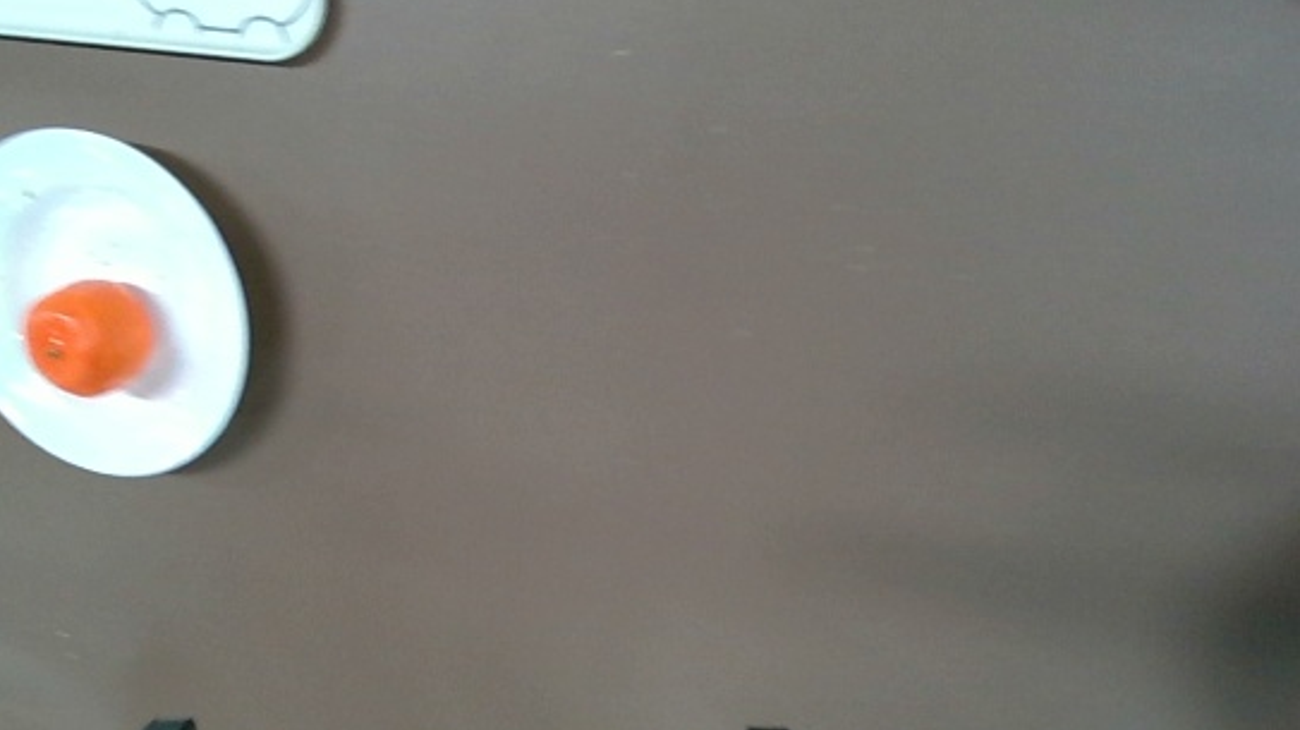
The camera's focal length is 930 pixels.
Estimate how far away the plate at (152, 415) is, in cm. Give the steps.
Real size ≈ 22.8 cm
Edge pixels: (10, 136), (176, 468)
Apparent size = √((176 - 10)² + (468 - 136)²) = 371 px
Distance from the camera = focal length × real size / apparent size = 930 × 22.8 / 371 = 57.2 cm
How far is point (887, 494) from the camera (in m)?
0.531
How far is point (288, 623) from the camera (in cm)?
67.0
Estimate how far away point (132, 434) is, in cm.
62.9
